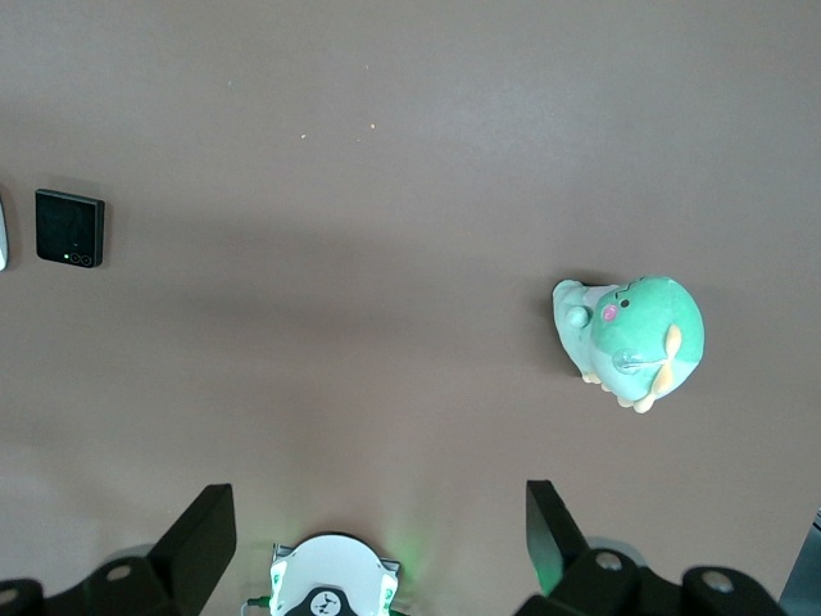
| the phone at (68, 227) width, estimated | 78mm |
| the phone at (68, 227) z-depth | 590mm |
| sensor-to-mouse at (4, 244) distance | 605mm |
